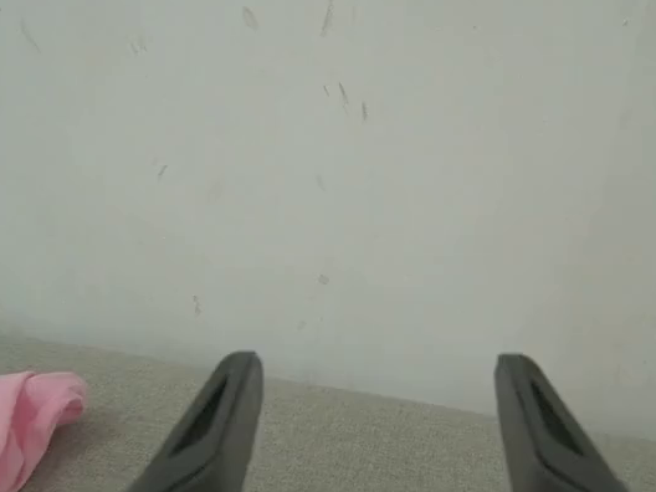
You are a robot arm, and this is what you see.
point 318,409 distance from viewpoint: 16 inches
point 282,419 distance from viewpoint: 16 inches
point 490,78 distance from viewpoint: 19 inches
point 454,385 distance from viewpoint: 22 inches
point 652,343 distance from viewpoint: 20 inches
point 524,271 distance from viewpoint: 20 inches
